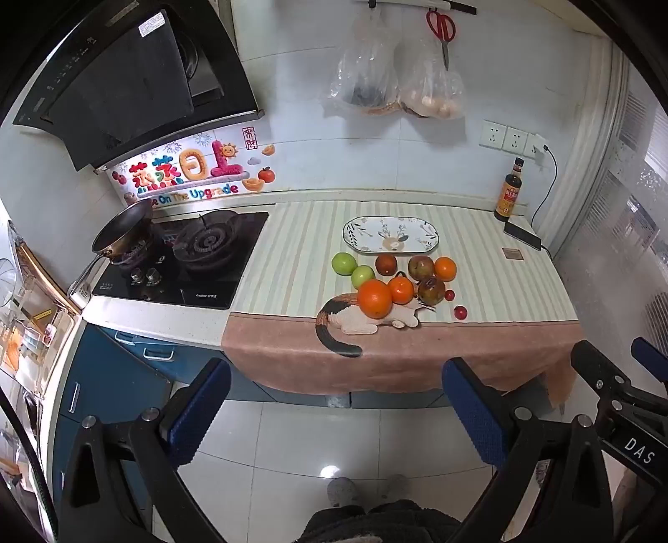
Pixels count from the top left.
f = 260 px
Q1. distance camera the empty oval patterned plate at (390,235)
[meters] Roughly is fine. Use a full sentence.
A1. Relative to the camera, the empty oval patterned plate at (390,235) sits at a depth of 0.73 meters.

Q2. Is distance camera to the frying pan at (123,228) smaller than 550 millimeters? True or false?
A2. False

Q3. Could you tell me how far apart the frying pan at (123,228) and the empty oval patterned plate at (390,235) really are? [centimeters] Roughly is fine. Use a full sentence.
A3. Measured point to point, the frying pan at (123,228) and the empty oval patterned plate at (390,235) are 104 centimeters apart.

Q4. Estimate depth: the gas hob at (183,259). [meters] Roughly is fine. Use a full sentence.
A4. The gas hob at (183,259) lies at roughly 0.68 meters from the camera.

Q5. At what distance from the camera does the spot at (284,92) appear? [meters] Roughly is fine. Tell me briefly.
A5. The spot at (284,92) is at a depth of 0.58 meters.

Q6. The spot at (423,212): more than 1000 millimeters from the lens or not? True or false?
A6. False

